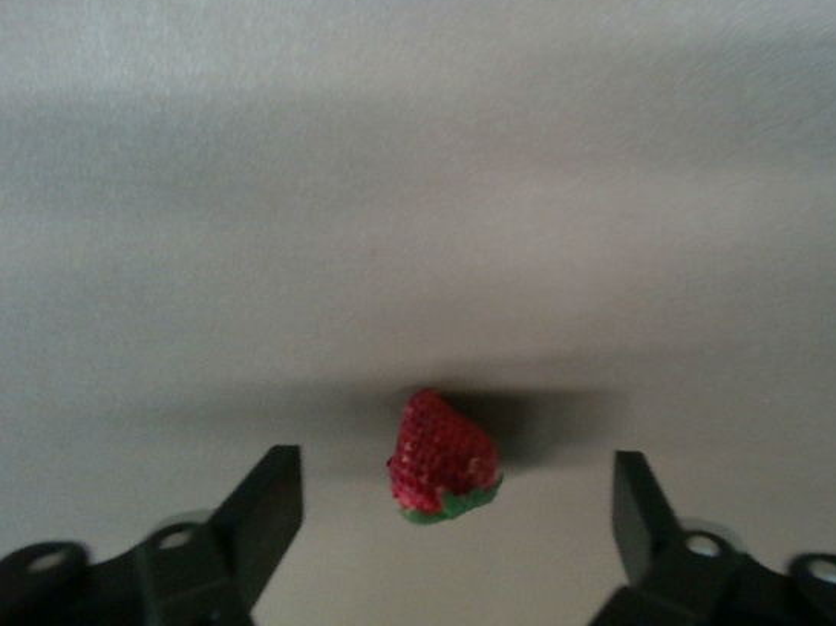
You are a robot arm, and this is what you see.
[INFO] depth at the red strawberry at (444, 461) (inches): 6.3
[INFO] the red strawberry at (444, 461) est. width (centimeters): 3.0
